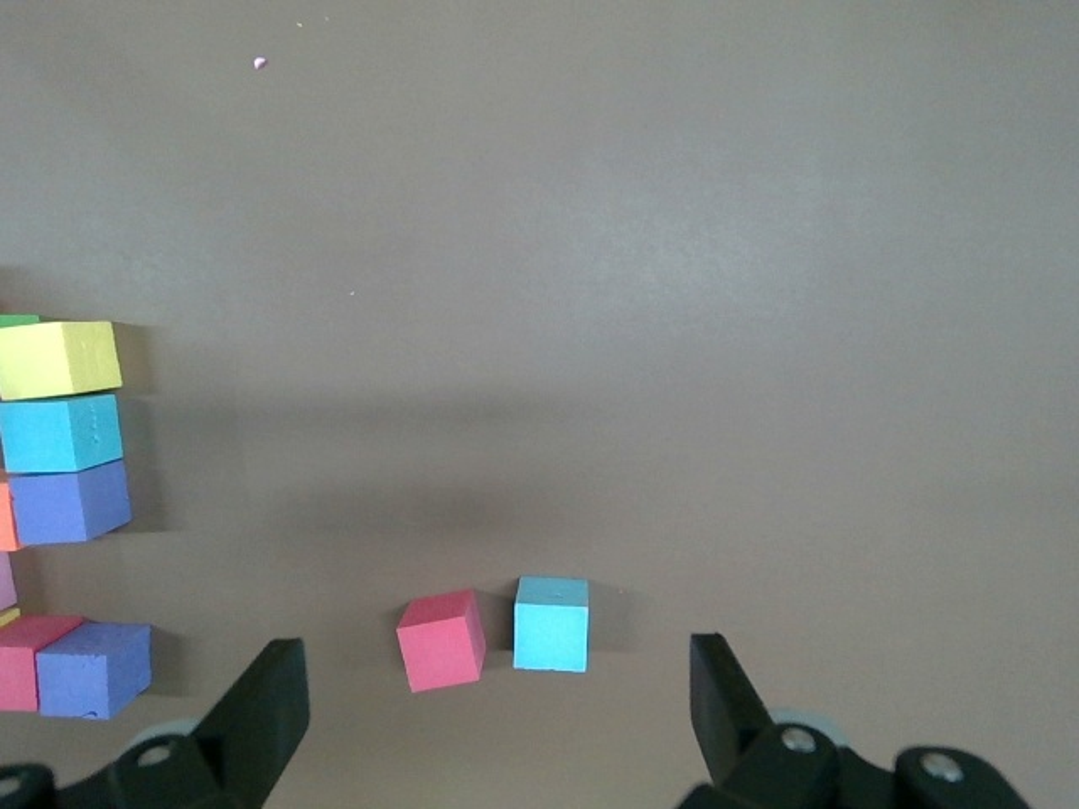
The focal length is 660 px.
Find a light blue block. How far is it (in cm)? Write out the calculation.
Pixel: (552, 605)
Endpoints: (551, 577), (551, 669)
Span in the image = 669 - 577 = 92 px
Actual span: about 7.8 cm
Distance from the camera = focal length * actual span / span in the image = 660 * 7.8 / 92 = 56.0 cm
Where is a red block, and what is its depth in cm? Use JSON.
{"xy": [27, 632], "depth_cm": 58.2}
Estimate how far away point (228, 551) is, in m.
0.602
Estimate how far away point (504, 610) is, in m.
0.600
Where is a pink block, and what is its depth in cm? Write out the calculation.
Pixel: (440, 631)
Endpoints: (434, 597), (449, 685)
Span in the image = sqrt((449 - 434)^2 + (685 - 597)^2) = 89 px
Actual span: about 7.5 cm
Distance from the camera = focal length * actual span / span in the image = 660 * 7.5 / 89 = 55.6 cm
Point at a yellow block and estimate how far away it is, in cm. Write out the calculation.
Pixel: (46, 358)
Endpoints: (53, 322), (61, 396)
Span in the image = sqrt((61 - 53)^2 + (396 - 322)^2) = 74 px
Actual span: about 5.9 cm
Distance from the camera = focal length * actual span / span in the image = 660 * 5.9 / 74 = 52.6 cm
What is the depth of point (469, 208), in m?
0.550
